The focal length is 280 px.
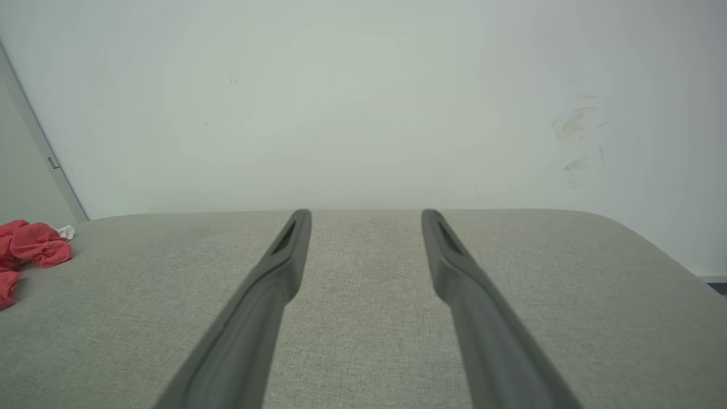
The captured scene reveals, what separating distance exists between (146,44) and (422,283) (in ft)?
2.645

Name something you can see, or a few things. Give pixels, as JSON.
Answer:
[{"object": "garment", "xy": [30, 243]}]

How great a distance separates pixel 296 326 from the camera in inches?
10.65

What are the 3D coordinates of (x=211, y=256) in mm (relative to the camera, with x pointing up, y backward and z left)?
(-79, -393, 217)

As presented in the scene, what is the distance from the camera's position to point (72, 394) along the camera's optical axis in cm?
22.3

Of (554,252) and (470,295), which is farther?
(554,252)

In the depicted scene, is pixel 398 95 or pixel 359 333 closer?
pixel 359 333

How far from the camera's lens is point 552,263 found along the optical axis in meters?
0.333

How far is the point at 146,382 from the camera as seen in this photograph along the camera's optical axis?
23.1cm

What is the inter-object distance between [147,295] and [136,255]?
129mm

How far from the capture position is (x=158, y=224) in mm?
530

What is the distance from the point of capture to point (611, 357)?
0.221 meters

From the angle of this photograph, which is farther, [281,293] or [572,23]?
[572,23]

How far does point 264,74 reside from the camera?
0.618m

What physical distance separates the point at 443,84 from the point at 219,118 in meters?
0.534

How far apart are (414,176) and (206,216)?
46.4 cm

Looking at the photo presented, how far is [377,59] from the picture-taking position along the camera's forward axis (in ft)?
1.882

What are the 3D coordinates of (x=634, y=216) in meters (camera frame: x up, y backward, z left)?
(-0.035, -0.634, -0.650)
